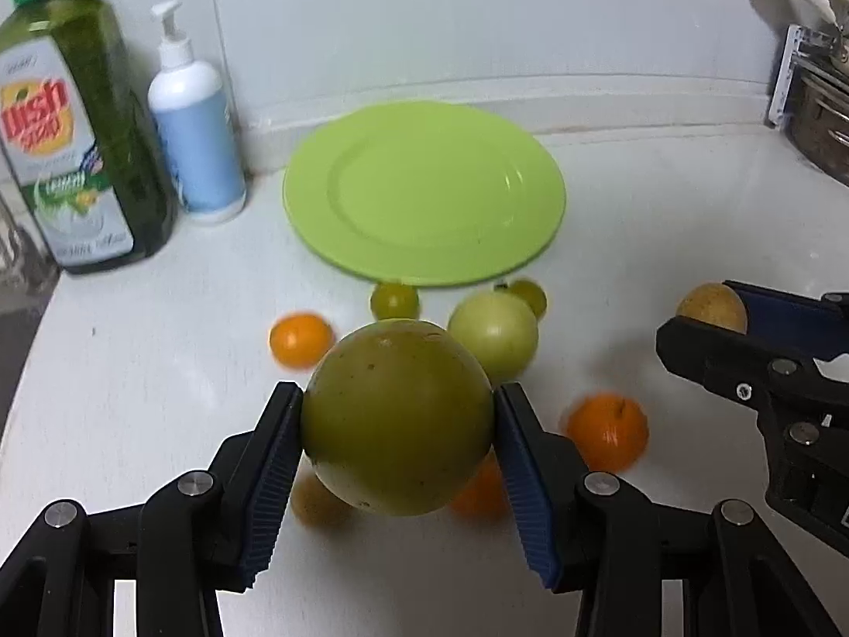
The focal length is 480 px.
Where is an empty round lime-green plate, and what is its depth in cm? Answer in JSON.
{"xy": [504, 242], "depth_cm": 32.5}
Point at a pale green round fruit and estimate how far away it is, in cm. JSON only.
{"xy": [494, 335], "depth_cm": 22.9}
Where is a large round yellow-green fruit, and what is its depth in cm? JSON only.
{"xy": [397, 417], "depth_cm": 9.4}
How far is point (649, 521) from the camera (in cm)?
6.3
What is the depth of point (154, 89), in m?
0.302
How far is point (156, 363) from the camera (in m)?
0.271
